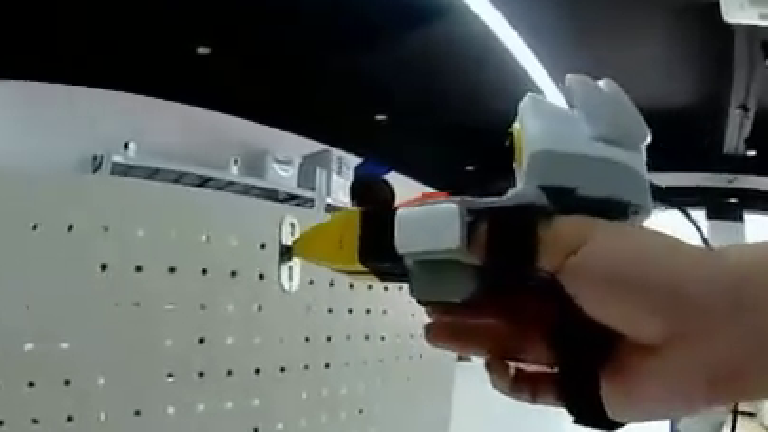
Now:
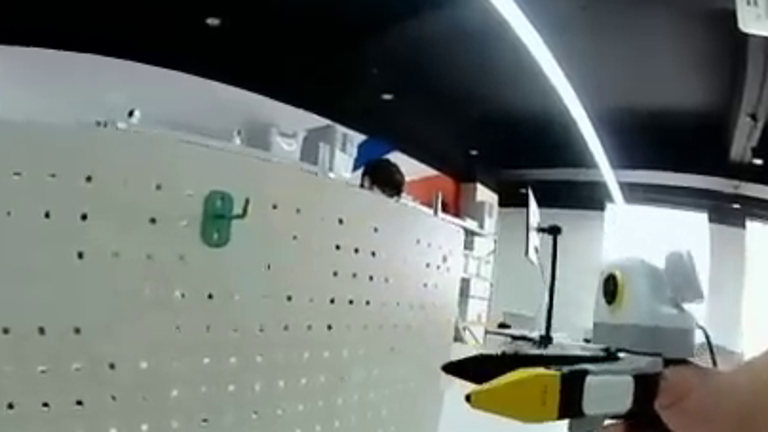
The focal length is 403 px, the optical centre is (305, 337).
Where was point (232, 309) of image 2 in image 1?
[225, 354]
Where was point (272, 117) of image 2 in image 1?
[267, 143]
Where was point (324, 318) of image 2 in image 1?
[323, 356]
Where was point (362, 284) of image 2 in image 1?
[358, 319]
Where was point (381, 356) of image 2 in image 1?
[382, 390]
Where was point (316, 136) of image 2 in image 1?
[312, 161]
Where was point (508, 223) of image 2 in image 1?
hidden
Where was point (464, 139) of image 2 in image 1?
[460, 155]
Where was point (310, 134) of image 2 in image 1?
[306, 159]
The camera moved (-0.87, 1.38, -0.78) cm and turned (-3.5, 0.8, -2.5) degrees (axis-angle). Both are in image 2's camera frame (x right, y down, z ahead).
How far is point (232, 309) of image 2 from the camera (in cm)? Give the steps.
Same point in image 1: (225, 354)
Lens distortion: small
With the camera's turn undone = (225, 354) rotated by (3.5, -0.8, 2.5) degrees = (219, 326)
Parallax in y = 326 - 309 = 17 px
Pixels from centre = 326 - 337 = -11 px
Depth = (focal length · move down - pixels from centre · move ahead) / parallax = (403 · 1.38 - (-11) · (-0.78)) / 17 = (556.14 - 8.58) / 17 = 547.56 / 17 = 32.2 cm
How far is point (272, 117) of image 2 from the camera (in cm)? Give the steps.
Same point in image 1: (267, 143)
Lens distortion: too large to triangulate
Depth ≈ 295.0 cm
